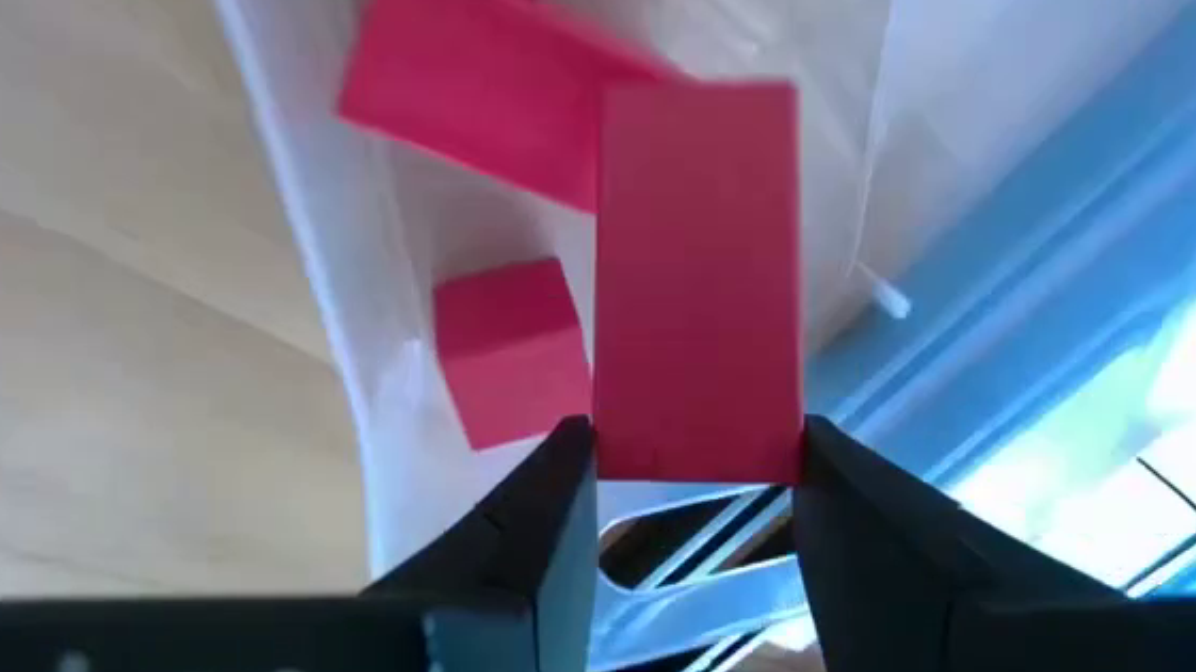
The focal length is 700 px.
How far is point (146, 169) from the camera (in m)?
0.144
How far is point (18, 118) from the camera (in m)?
0.133
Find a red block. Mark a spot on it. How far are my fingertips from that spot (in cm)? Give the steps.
Where the fingertips would meet: at (679, 451), depth ≈ 10.9 cm
Red block: at (698, 218), depth ≈ 10.0 cm
Ahead = object depth − fingertip depth = 10.0 − 10.9 = -0.9 cm
Right of the fingertips ≈ 0.2 cm
Down from the fingertips ≈ -3.5 cm
Total distance = √(ahead² + right² + down²) = √((-0.9)² + 0.2² + (-3.5)²) = 3.6 cm
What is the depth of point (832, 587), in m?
0.080
